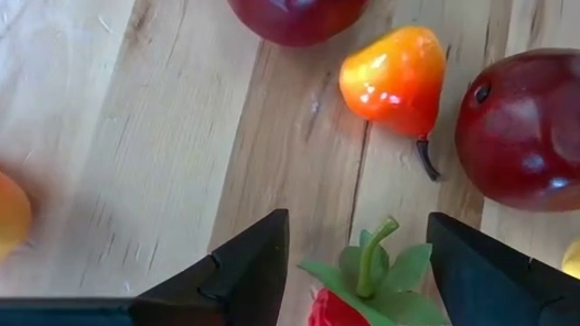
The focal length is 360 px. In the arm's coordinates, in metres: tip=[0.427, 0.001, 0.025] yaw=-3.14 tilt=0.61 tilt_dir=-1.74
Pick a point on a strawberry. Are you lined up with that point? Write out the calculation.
Strawberry: pixel (367, 307)
Spot straight below the gripper: (359, 234)
Offset right in the picture ≈ -0.002 m
Offset up in the picture ≈ -0.019 m
Picture right, in the arm's axes = (cos(yaw), sin(yaw)) = (cos(-3.14), sin(-3.14)) = (-1.000, -0.002)
Picture up, in the arm's axes = (-sin(yaw), cos(yaw)) = (0.002, -1.000)
Move = offset right × picture right + offset up × picture up = -0.002 × (-1.000, -0.002) + (-0.019) × (0.002, -1.000) = (0.002, 0.019) m
Goal = tip + move = (0.427, 0.001) + (0.002, 0.019) = (0.429, 0.020) m
Length of the move = √(0.002² + 0.019²) = 0.019 m
Lined up (within 0.02 m)? 0.019 < 0.02, so yes
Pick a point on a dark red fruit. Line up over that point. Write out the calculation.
Dark red fruit: pixel (551, 127)
Spot straight below the gripper: (359, 234)
Offset right in the picture ≈ 0.041 m
Offset up in the picture ≈ 0.023 m
Picture right, in the arm's axes = (cos(yaw), sin(yaw)) = (cos(-3.14), sin(-3.14)) = (-1.000, -0.002)
Picture up, in the arm's axes = (-sin(yaw), cos(yaw)) = (0.002, -1.000)
Move = offset right × picture right + offset up × picture up = 0.041 × (-1.000, -0.002) + 0.023 × (0.002, -1.000) = (-0.041, -0.023) m
Goal = tip + move = (0.427, 0.001) + (-0.041, -0.023) = (0.386, -0.022) m
Length of the move = √((-0.041)² + (-0.023)²) = 0.047 m
Already lined up (within 0.02 m)? 0.047 ≥ 0.02, so no
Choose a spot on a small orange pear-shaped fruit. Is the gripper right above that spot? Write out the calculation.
Small orange pear-shaped fruit: pixel (397, 78)
Spot straight below the gripper: (359, 234)
Offset right in the picture ≈ 0.007 m
Offset up in the picture ≈ 0.041 m
Picture right, in the arm's axes = (cos(yaw), sin(yaw)) = (cos(-3.14), sin(-3.14)) = (-1.000, -0.002)
Picture up, in the arm's axes = (-sin(yaw), cos(yaw)) = (0.002, -1.000)
Move = offset right × picture right + offset up × picture up = 0.007 × (-1.000, -0.002) + 0.041 × (0.002, -1.000) = (-0.007, -0.041) m
Goal = tip + move = (0.427, 0.001) + (-0.007, -0.041) = (0.420, -0.040) m
Length of the move = √((-0.007)² + (-0.041)²) = 0.042 m
Lined up (within 0.02 m)? 0.042 ≥ 0.02, so no
